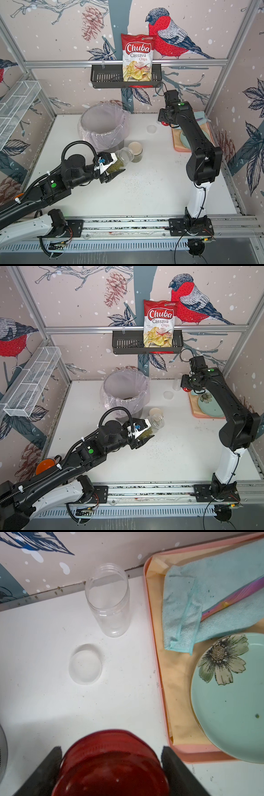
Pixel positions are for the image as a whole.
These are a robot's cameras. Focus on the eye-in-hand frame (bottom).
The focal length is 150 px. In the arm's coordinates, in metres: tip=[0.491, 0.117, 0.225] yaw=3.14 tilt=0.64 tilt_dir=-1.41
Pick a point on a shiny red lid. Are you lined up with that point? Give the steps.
Shiny red lid: pixel (111, 780)
Where the gripper would land if lowered vertically: (111, 754)
Error right in the image ≈ 0.003 m
Error up in the image ≈ -0.003 m
Image right, in the arm's axes = (cos(yaw), sin(yaw)) = (cos(3.14), sin(3.14)) = (-1.000, 0.002)
Image up, in the arm's axes = (-sin(yaw), cos(yaw)) = (-0.002, -1.000)
Move = error right × image right + error up × image up = 0.003 × (-1.000, 0.002) + (-0.003) × (-0.002, -1.000) = (-0.003, 0.003) m
Target = tip + move = (0.491, 0.117) + (-0.003, 0.003) = (0.488, 0.120) m
Distance to move = √((-0.003)² + 0.003²) = 0.004 m
Lined up (within 0.02 m)? 0.004 < 0.02, so yes
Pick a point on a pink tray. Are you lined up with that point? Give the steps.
Pink tray: pixel (156, 664)
Where the gripper would land if lowered vertically: (111, 754)
Error right in the image ≈ 0.063 m
Error up in the image ≈ 0.088 m
Image right, in the arm's axes = (cos(yaw), sin(yaw)) = (cos(3.14), sin(3.14)) = (-1.000, 0.002)
Image up, in the arm's axes = (-sin(yaw), cos(yaw)) = (-0.002, -1.000)
Move = error right × image right + error up × image up = 0.063 × (-1.000, 0.002) + 0.088 × (-0.002, -1.000) = (-0.063, -0.088) m
Target = tip + move = (0.491, 0.117) + (-0.063, -0.088) = (0.428, 0.029) m
Distance to move = √((-0.063)² + (-0.088)²) = 0.108 m
Lined up (within 0.02 m)? 0.108 ≥ 0.02, so no
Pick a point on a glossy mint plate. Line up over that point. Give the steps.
Glossy mint plate: pixel (258, 697)
Where the gripper would land if lowered vertically: (111, 754)
Error right in the image ≈ 0.230 m
Error up in the image ≈ 0.031 m
Image right, in the arm's axes = (cos(yaw), sin(yaw)) = (cos(3.14), sin(3.14)) = (-1.000, 0.002)
Image up, in the arm's axes = (-sin(yaw), cos(yaw)) = (-0.002, -1.000)
Move = error right × image right + error up × image up = 0.230 × (-1.000, 0.002) + 0.031 × (-0.002, -1.000) = (-0.230, -0.031) m
Target = tip + move = (0.491, 0.117) + (-0.230, -0.031) = (0.261, 0.086) m
Distance to move = √((-0.230)² + (-0.031)²) = 0.232 m
Lined up to begin with (within 0.02 m)? 0.232 ≥ 0.02, so no
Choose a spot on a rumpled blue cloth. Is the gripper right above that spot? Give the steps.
Rumpled blue cloth: pixel (222, 593)
Where the gripper would land if lowered vertically: (111, 754)
Error right in the image ≈ 0.190 m
Error up in the image ≈ 0.213 m
Image right, in the arm's axes = (cos(yaw), sin(yaw)) = (cos(3.14), sin(3.14)) = (-1.000, 0.002)
Image up, in the arm's axes = (-sin(yaw), cos(yaw)) = (-0.002, -1.000)
Move = error right × image right + error up × image up = 0.190 × (-1.000, 0.002) + 0.213 × (-0.002, -1.000) = (-0.190, -0.213) m
Target = tip + move = (0.491, 0.117) + (-0.190, -0.213) = (0.301, -0.096) m
Distance to move = √((-0.190)² + (-0.213)²) = 0.285 m
Lined up (within 0.02 m)? 0.285 ≥ 0.02, so no
